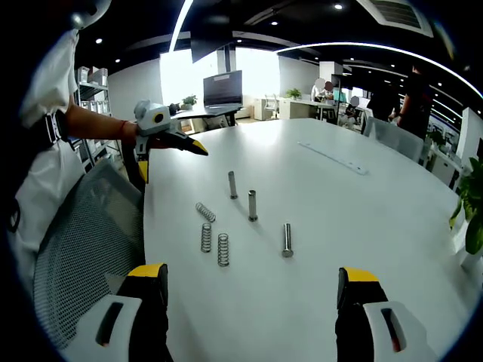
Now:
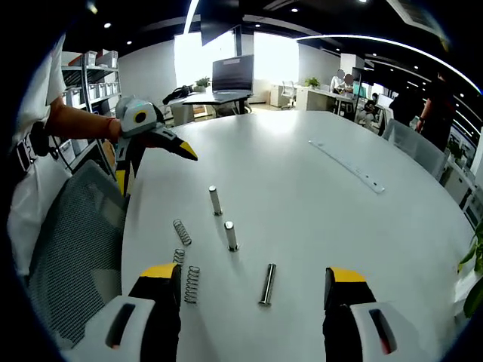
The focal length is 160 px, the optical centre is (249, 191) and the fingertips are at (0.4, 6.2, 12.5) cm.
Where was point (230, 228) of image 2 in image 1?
[252, 194]
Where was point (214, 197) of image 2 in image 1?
[232, 181]
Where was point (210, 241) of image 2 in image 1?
[232, 217]
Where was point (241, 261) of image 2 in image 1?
[261, 227]
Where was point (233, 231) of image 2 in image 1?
[254, 200]
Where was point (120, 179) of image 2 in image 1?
[144, 168]
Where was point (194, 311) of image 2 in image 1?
[227, 272]
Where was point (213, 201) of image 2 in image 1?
[230, 184]
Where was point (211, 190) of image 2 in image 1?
[230, 173]
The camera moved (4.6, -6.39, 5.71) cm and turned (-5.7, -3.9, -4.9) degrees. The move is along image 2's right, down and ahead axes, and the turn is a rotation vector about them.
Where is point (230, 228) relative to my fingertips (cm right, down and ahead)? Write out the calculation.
In image 1: (252, 194)
Lens distortion: small
With the camera's turn undone = (252, 194) rotated by (5.7, 3.9, 4.9) degrees = (263, 179)
Parallax in y = 179 - 228 = -49 px
Pixels from centre = 179 - 191 = -12 px
Depth = (focal length · move down - pixels from centre · move ahead) / parallax = (160 · (-6.39) - (-12) · 5.71) / (-49) = (-1022.4 - (-68.52)) / (-49) = -953.88 / (-49) = 19.5 cm
Right of the camera = (x - centre x) · depth / focal length = (230 - 249) · 19.5 / 160 = -2.3 cm
Down from the camera = (y - centre y) · depth / focal length = (228 - 191) · 19.5 / 160 = 4.5 cm
Offset = (right, down, depth) - fingertips = (-2.3, 4.5, 19.5) - (0.4, 6.2, 12.5) = (-2.7, -1.7, 7.0) cm
If I closed now, would that point be between the fingertips? no
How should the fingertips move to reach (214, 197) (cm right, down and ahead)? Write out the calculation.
In image 1: (232, 181)
Lens distortion: small
With the camera's turn undone = (232, 181) rotated by (5.7, 3.9, 4.9) degrees = (244, 164)
Parallax in y = 164 - 197 = -33 px
Pixels from centre = 164 - 191 = -27 px
Depth = (focal length · move down - pixels from centre · move ahead) / parallax = (160 · (-6.39) - (-27) · 5.71) / (-33) = (-1022.4 - (-154.17)) / (-33) = -868.23 / (-33) = 26.3 cm
Right of the camera = (x - centre x) · depth / focal length = (214 - 249) · 26.3 / 160 = -5.8 cm
Down from the camera = (y - centre y) · depth / focal length = (197 - 191) · 26.3 / 160 = 1.0 cm
Offset = (right, down, depth) - fingertips = (-5.8, 1.0, 26.3) - (0.4, 6.2, 12.5) = (-6.2, -5.2, 13.8) cm
If I closed now, would that point be between the fingertips? no
